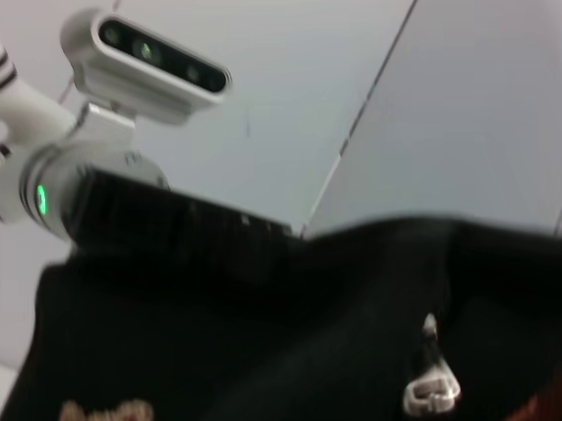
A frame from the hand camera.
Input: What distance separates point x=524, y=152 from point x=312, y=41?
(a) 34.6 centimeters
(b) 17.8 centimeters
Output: a
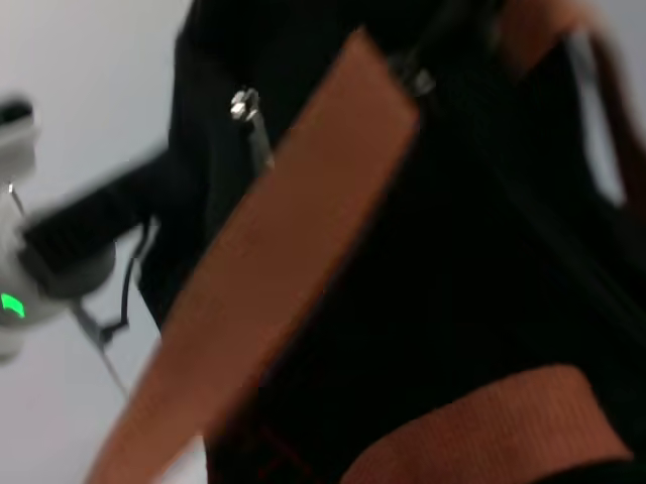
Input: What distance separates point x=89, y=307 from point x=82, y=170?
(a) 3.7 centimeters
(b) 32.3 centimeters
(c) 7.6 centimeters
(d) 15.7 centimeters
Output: d
